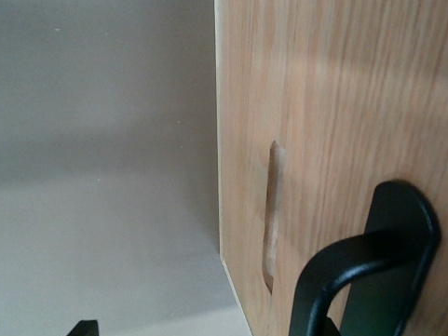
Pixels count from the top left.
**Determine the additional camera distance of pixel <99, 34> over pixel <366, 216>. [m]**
Roughly 0.165 meters farther from the camera.

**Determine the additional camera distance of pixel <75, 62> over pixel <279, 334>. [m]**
Roughly 0.049 meters farther from the camera.

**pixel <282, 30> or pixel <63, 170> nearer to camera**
Pixel <282, 30> sits closer.

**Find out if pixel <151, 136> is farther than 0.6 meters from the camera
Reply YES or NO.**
NO

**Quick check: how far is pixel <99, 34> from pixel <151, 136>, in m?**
Just about 0.100 meters.

